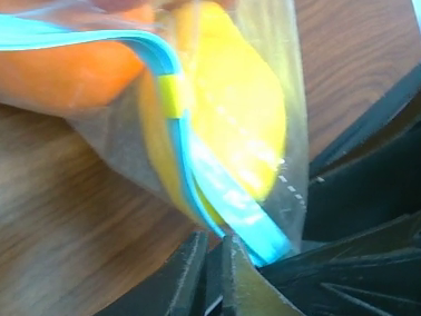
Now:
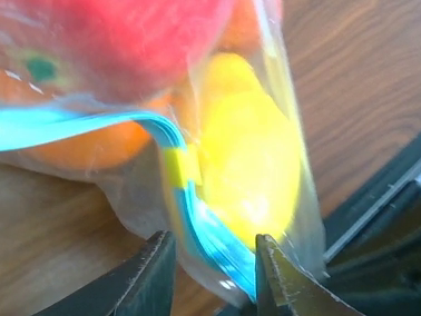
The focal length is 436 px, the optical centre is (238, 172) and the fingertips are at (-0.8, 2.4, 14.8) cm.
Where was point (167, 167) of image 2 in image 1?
[160, 96]
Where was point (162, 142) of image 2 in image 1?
[154, 69]
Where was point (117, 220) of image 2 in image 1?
[100, 161]
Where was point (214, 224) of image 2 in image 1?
[210, 161]
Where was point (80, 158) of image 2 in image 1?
[65, 87]
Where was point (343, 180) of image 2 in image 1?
[317, 134]
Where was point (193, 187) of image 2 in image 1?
[188, 117]
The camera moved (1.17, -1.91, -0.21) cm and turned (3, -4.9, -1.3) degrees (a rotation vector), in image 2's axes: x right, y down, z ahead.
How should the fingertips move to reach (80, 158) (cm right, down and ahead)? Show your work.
Same point in image 1: (65, 87)
Lens distortion: small
Without the rotation = (65, 87) rotated by (-3, 4.9, 1.3) degrees = (110, 109)
Disparity in y = 109 - 158 = -49 px
Pixels from centre = 109 - 172 = -63 px
Depth = (focal length * move down - pixels from centre * move ahead) / disparity = (436 * (-1.91) - (-63) * (-0.21)) / (-49) = (-832.76 - 13.23) / (-49) = -845.99 / (-49) = 17.3 cm
Right of the camera = (x - centre x) * depth / focal length = (80 - 238) * 17.3 / 436 = -6.3 cm
Down from the camera = (y - centre y) * depth / focal length = (158 - 172) * 17.3 / 436 = -0.6 cm
From the fingertips = (right, down, depth) - fingertips = (-6.3, -0.6, 17.3) - (-0.8, 2.4, 14.8) = (-5.5, -3.0, 2.5) cm
Between the fingers? no
